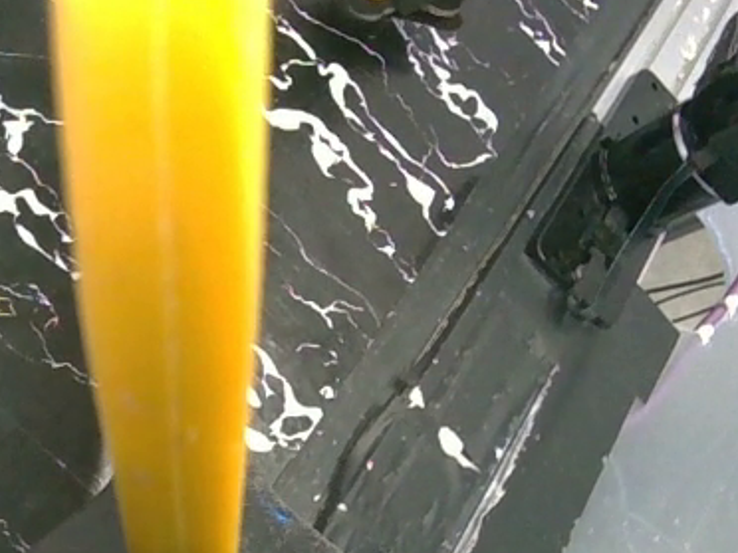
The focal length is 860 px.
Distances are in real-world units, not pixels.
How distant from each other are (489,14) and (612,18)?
0.125 meters

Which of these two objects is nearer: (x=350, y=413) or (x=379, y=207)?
(x=350, y=413)

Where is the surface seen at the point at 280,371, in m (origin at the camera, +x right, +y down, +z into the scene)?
(-0.042, 0.045, 0.401)

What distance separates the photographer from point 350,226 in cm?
45.3

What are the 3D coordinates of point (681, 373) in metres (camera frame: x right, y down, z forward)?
(0.188, 0.061, 0.566)

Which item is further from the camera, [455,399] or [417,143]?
[417,143]

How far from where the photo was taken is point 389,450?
1.392 ft

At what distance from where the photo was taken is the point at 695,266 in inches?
23.84

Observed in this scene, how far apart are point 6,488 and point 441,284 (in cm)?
25.5

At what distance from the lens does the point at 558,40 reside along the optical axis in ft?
1.998

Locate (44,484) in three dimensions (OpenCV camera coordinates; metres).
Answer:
(-0.128, 0.082, 0.319)

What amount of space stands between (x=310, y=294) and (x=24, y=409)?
0.505 feet

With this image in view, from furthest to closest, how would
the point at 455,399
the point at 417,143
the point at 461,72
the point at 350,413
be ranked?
1. the point at 461,72
2. the point at 417,143
3. the point at 455,399
4. the point at 350,413

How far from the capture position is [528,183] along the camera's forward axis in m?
0.546

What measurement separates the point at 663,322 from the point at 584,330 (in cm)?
7.1

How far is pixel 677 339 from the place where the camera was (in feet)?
1.884

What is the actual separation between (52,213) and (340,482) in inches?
7.13

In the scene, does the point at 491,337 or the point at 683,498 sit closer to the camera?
the point at 491,337

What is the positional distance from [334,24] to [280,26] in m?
0.038

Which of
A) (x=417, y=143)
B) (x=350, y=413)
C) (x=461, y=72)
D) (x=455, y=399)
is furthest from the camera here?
(x=461, y=72)

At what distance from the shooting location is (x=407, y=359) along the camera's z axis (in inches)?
17.65

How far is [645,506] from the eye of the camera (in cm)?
50.9

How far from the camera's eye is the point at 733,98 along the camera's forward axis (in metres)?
0.483
